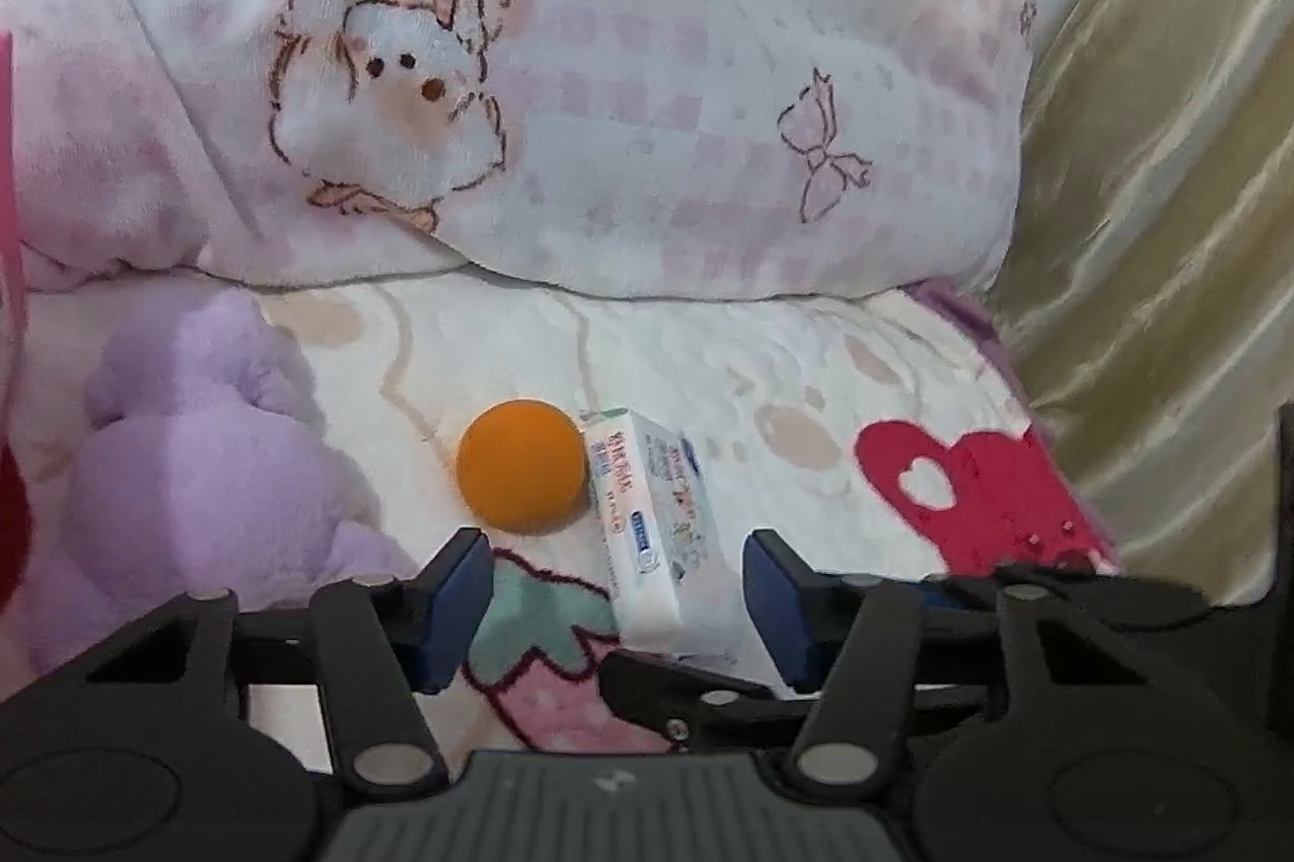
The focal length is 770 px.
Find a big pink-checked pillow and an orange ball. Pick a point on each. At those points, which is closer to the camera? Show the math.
Big pink-checked pillow: pixel (602, 47), depth ≈ 27.8 cm
Orange ball: pixel (521, 476), depth ≈ 22.1 cm
Compare the depths: 22.1 < 27.8
Answer: orange ball
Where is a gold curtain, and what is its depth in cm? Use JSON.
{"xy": [1211, 199], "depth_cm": 57.8}
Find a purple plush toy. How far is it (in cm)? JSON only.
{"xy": [197, 483], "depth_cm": 15.9}
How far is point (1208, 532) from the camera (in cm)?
53.3
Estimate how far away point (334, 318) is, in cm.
25.2
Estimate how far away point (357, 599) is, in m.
0.094
